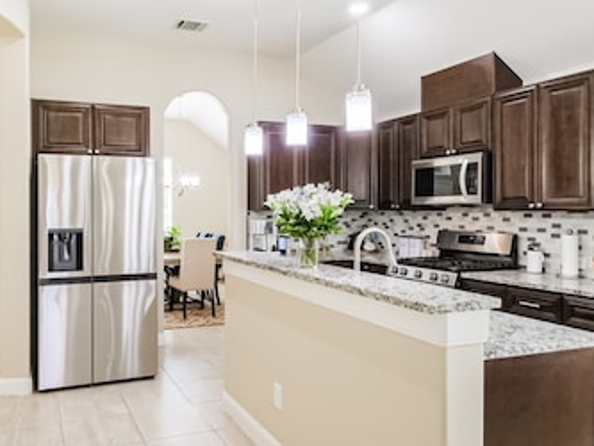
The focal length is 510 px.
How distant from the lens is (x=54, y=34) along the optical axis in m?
4.48

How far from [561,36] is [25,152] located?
12.8 ft

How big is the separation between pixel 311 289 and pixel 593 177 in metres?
2.18

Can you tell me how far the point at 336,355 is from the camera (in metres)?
2.38

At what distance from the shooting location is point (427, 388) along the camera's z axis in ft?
6.15

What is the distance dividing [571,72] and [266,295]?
2808 millimetres

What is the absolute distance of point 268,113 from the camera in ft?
18.4

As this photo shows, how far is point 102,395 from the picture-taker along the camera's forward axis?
12.4ft

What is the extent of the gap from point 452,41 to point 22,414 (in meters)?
4.33

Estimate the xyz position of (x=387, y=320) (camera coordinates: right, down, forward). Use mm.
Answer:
(322, 363, 2047)

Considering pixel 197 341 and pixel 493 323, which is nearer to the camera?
pixel 493 323

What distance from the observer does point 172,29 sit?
460 cm

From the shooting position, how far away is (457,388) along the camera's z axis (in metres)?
1.81

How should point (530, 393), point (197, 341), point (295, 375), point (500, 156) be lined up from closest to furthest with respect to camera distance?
point (530, 393) → point (295, 375) → point (500, 156) → point (197, 341)

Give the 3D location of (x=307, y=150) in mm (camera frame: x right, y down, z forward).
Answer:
(74, -772, 5543)

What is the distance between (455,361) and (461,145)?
10.2 feet

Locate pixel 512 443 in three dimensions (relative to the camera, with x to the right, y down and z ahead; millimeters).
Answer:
(716, 755, 1964)

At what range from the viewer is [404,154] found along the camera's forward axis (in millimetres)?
5257

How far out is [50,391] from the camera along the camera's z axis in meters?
3.76

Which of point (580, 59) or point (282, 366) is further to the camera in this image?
point (580, 59)

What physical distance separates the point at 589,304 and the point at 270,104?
137 inches

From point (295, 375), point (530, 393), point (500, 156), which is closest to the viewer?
point (530, 393)

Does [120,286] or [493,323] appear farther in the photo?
[120,286]
